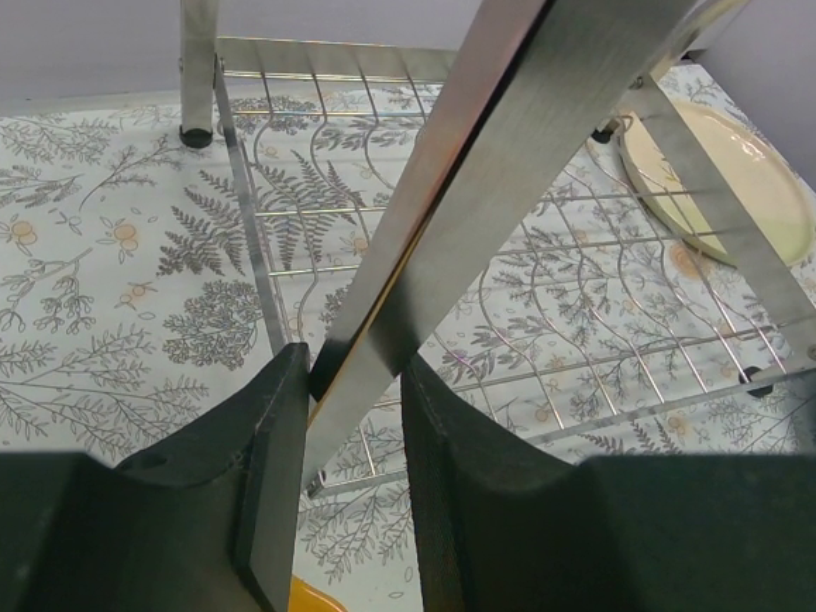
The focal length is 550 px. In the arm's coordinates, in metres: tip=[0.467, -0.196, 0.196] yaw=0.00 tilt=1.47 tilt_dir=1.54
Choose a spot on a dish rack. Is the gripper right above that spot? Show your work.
Dish rack: pixel (503, 129)
Where the gripper would land: (263, 504)
Offset right in the image ≈ -0.004 m
Offset up in the image ≈ -0.011 m, after correcting for the viewing angle (in raw pixels, the point is above the landing spot)
Image right, in the arm's axes = (cos(yaw), sin(yaw)) = (cos(0.00), sin(0.00)) = (1.000, 0.000)
Image up, in the arm's axes = (-sin(yaw), cos(yaw)) = (0.000, 1.000)
Move = offset right × image right + offset up × image up = -0.004 × (1.000, 0.000) + (-0.011) × (0.000, 1.000) = (-0.004, -0.011) m
Goal = tip + move = (0.467, -0.196) + (-0.004, -0.011) = (0.463, -0.207) m
Distance to move = √((-0.004)² + (-0.011)²) = 0.012 m
Lined up (within 0.02 m)? 0.012 < 0.02, so yes
